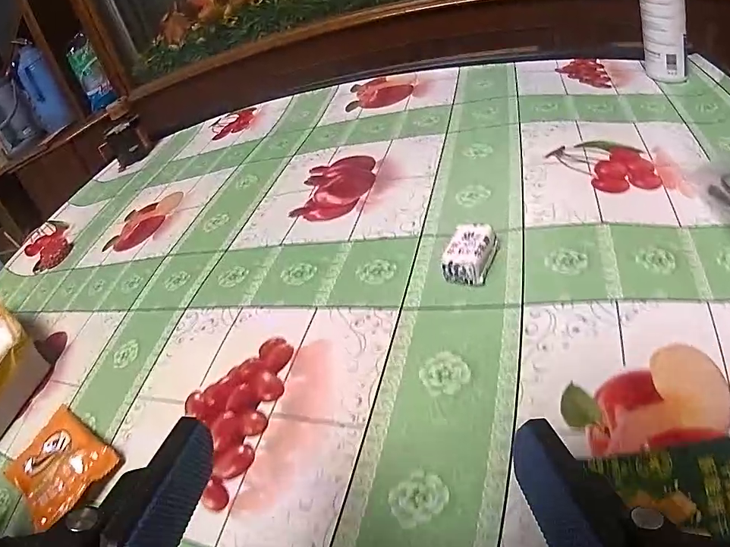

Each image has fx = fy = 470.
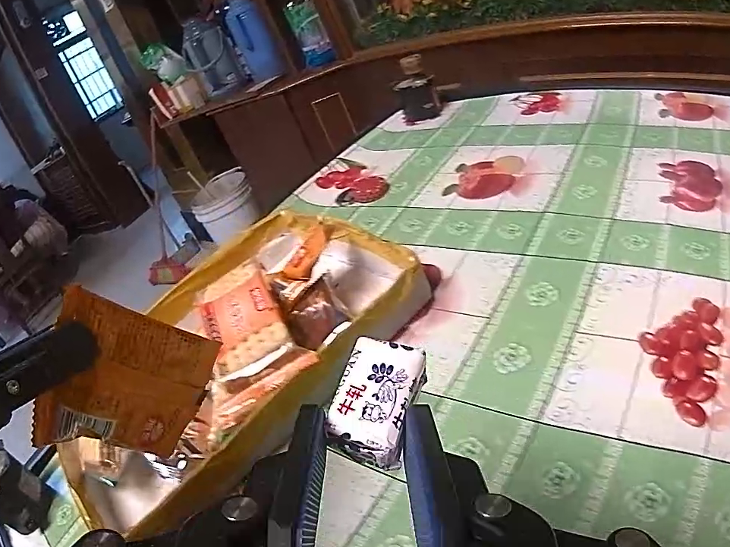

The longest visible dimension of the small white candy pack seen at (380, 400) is 32mm.
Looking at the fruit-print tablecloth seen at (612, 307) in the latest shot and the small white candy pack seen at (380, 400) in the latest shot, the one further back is the fruit-print tablecloth.
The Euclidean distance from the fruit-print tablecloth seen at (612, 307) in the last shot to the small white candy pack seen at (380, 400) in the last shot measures 217mm.
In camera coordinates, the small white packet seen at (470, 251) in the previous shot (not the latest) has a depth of 228mm.
